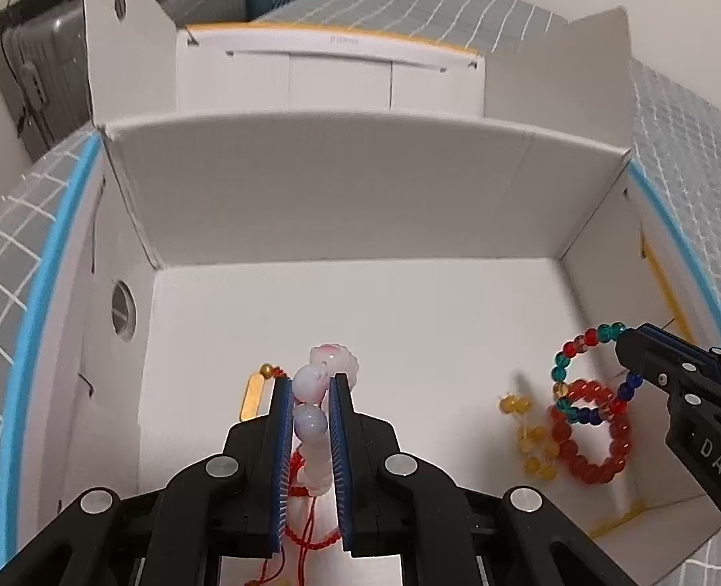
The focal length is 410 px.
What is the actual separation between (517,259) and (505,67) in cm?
22.7

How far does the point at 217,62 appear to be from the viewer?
34.3cm

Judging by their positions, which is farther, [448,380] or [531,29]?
[531,29]

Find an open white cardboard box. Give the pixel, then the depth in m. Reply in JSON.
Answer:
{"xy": [350, 190], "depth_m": 0.230}

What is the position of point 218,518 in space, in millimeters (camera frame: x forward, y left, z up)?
(63, 25, -42)

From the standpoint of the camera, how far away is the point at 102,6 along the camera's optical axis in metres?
0.147

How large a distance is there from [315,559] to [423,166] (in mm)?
224

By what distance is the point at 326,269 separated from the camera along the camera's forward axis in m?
0.278

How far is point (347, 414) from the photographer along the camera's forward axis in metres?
0.095

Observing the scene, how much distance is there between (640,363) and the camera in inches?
6.02

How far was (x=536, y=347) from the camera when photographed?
0.893 ft

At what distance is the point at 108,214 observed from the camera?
0.569 feet

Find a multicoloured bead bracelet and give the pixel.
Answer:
(583, 387)

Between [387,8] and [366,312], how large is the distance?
77.3 cm

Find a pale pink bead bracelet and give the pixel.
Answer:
[311, 422]

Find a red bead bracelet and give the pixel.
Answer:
(591, 442)

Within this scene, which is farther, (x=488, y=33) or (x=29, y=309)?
(x=488, y=33)

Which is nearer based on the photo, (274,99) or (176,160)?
(176,160)

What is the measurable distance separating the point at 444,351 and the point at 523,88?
28.2 cm

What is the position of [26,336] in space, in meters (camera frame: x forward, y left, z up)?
(0.100, 0.109, -0.015)

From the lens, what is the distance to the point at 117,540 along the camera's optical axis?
0.053 meters
